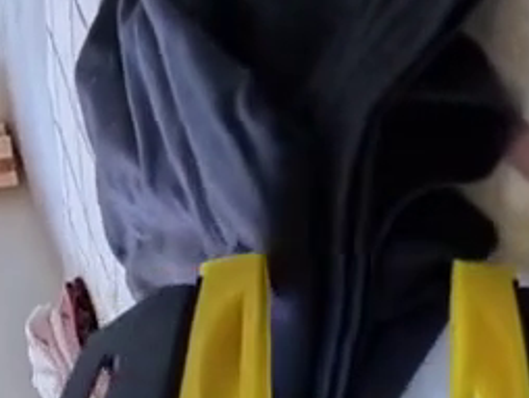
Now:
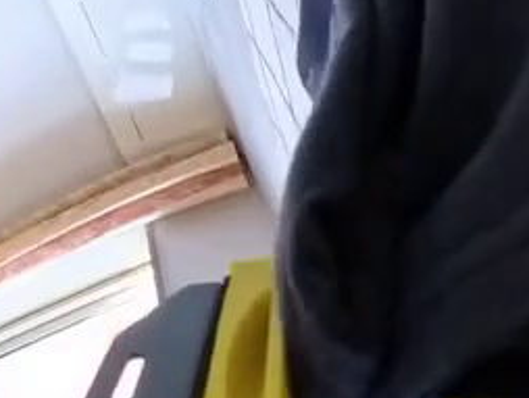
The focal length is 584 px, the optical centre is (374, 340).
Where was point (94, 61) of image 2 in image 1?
out of view
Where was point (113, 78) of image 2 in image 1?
out of view
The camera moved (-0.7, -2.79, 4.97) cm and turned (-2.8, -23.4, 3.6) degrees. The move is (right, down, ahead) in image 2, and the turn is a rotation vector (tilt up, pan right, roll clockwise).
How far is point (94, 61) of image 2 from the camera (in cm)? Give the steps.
In image 1: out of view, so can't triangulate
Estimated depth ≈ 198.8 cm
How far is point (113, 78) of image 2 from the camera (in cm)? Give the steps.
In image 1: out of view, so can't triangulate
Estimated depth ≈ 206.5 cm
